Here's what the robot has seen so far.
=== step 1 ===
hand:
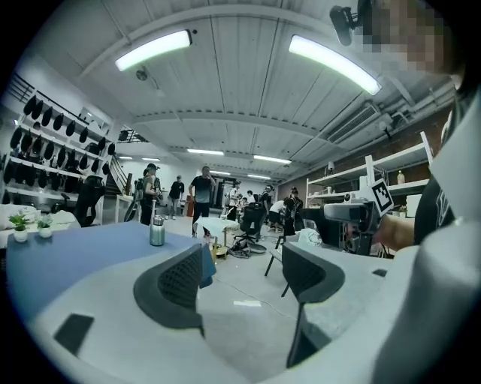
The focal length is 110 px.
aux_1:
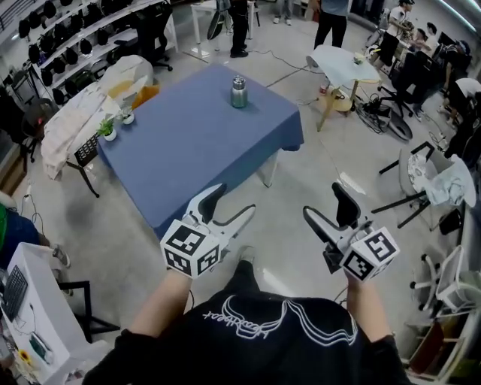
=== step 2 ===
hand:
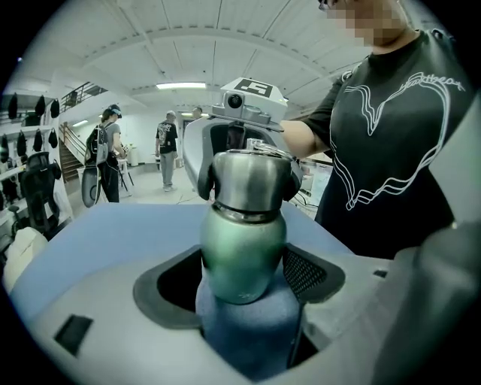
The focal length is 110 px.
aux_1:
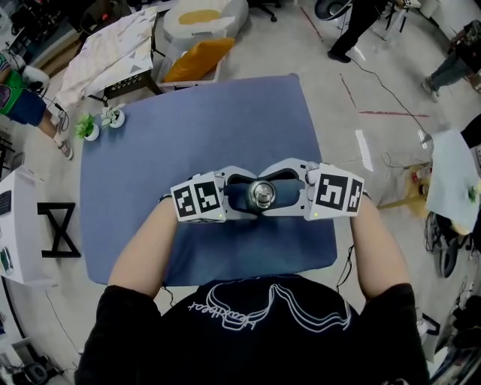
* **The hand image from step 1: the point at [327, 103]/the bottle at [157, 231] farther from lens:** The point at [327, 103]
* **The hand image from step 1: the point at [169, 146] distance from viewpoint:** 4.0 meters
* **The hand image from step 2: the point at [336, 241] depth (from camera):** 0.2 meters
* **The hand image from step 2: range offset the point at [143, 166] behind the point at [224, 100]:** 3.5 meters
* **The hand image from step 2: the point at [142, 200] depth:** 1.7 meters
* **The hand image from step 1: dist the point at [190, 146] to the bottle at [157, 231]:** 4.3 meters
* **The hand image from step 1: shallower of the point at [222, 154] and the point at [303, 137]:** The point at [303, 137]
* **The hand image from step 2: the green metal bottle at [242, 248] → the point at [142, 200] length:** 2.5 meters
